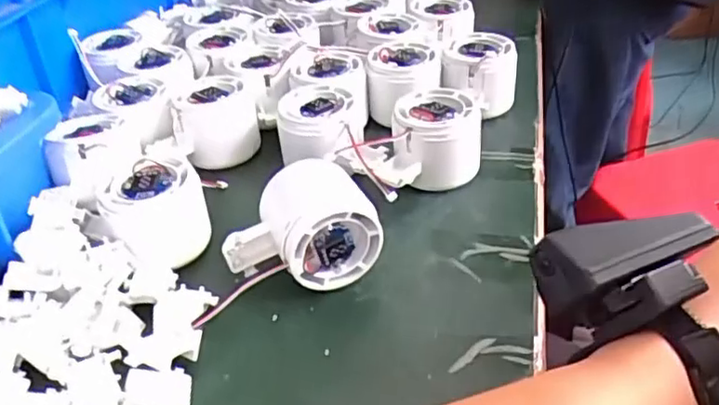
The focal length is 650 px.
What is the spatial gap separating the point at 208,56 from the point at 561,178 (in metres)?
0.522

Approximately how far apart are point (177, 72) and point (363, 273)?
23.9 centimetres

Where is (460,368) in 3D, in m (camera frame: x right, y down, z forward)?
(0.050, 0.082, 0.320)

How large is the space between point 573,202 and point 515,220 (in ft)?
1.680

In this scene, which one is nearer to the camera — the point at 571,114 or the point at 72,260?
the point at 72,260

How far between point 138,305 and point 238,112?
17.7 centimetres

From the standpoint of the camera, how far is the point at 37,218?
0.378 meters

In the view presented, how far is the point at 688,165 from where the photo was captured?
100.8 cm

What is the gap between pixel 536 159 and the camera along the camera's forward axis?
46.1 cm

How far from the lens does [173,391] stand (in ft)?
1.014

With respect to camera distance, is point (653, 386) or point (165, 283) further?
point (165, 283)

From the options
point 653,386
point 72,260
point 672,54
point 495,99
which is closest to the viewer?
point 653,386

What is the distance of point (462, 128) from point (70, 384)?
0.869 feet

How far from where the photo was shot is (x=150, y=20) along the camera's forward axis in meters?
0.593

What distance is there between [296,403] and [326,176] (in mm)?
129

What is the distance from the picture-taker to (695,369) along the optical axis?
0.750ft

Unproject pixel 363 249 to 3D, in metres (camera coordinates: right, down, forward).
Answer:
(0.002, 0.027, 0.366)

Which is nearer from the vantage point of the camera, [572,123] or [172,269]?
[172,269]

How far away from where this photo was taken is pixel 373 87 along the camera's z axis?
1.616ft

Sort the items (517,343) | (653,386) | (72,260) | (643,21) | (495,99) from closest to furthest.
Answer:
(653,386), (517,343), (72,260), (495,99), (643,21)

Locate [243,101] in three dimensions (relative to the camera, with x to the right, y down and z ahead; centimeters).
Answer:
(-8.5, -7.4, 47.7)

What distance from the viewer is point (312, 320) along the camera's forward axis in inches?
13.88

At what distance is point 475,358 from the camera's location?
0.324 metres
